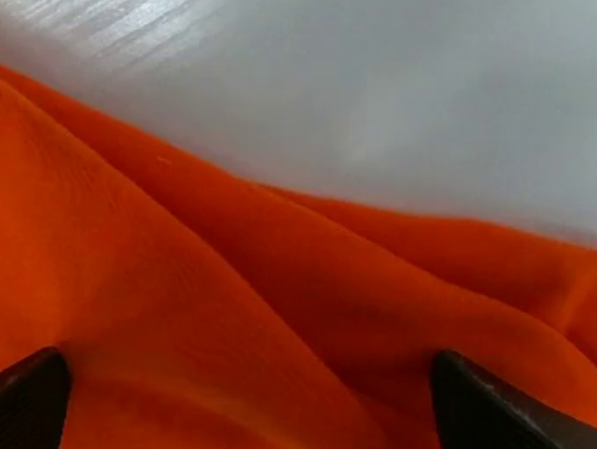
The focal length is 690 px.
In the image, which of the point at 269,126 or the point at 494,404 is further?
the point at 269,126

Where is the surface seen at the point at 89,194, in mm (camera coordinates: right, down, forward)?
(-39, -5, 127)

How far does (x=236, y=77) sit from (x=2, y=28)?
0.044 m

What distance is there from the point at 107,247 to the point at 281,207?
0.035m

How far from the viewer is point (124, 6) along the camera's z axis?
12.7cm

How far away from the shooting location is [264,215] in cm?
13.7

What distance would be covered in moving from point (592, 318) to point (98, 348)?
0.106 m

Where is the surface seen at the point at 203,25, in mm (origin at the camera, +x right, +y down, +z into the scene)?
(-18, -37, 130)

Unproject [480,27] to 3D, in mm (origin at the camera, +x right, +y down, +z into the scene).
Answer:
(34, -37, 134)

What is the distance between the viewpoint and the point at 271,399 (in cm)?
13.8

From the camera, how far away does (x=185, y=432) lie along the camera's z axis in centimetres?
14.5

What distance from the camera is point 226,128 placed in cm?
13.6

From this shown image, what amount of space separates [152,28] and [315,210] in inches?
1.86

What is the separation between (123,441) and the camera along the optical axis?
146mm

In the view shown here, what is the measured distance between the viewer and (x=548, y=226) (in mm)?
149

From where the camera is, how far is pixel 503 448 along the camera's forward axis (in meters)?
0.108

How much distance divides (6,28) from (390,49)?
0.072 metres

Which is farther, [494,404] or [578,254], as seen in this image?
[578,254]

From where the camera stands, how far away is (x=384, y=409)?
150mm
